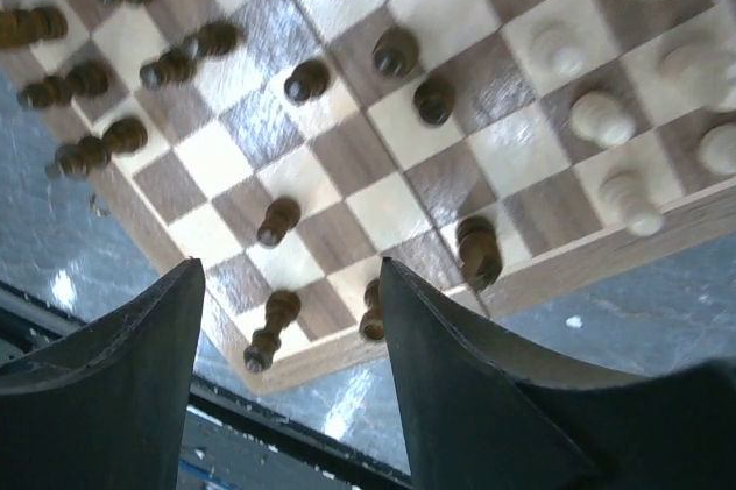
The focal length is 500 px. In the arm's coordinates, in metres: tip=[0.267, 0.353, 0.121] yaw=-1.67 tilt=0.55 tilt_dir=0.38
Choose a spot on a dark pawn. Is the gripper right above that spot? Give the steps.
Dark pawn: pixel (283, 304)
Spot straight below the gripper: (341, 181)
Offset right in the picture ≈ -0.027 m
Offset up in the picture ≈ -0.065 m
Picture right, in the arm's axes = (cos(yaw), sin(yaw)) = (cos(-1.67), sin(-1.67)) = (-0.099, -0.995)
Picture up, in the arm's axes = (-sin(yaw), cos(yaw)) = (0.995, -0.099)
Move = offset right × picture right + offset up × picture up = -0.027 × (-0.099, -0.995) + (-0.065) × (0.995, -0.099) = (-0.062, 0.033) m
Goal = tip + move = (0.267, 0.353) + (-0.062, 0.033) = (0.205, 0.386) m
Length of the move = √((-0.062)² + 0.033²) = 0.070 m
Lined up (within 0.02 m)? 0.070 ≥ 0.02, so no
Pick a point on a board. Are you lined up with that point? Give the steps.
Board: pixel (387, 178)
Spot straight below the gripper: (341, 181)
Offset right in the picture ≈ 0.020 m
Offset up in the picture ≈ 0.003 m
Picture right, in the arm's axes = (cos(yaw), sin(yaw)) = (cos(-1.67), sin(-1.67)) = (-0.099, -0.995)
Picture up, in the arm's axes = (-sin(yaw), cos(yaw)) = (0.995, -0.099)
Move = offset right × picture right + offset up × picture up = 0.020 × (-0.099, -0.995) + 0.003 × (0.995, -0.099) = (0.001, -0.020) m
Goal = tip + move = (0.267, 0.353) + (0.001, -0.020) = (0.268, 0.333) m
Length of the move = √(0.001² + (-0.020)²) = 0.02002 m
Lined up (within 0.02 m)? 0.02002 ≥ 0.02, so no
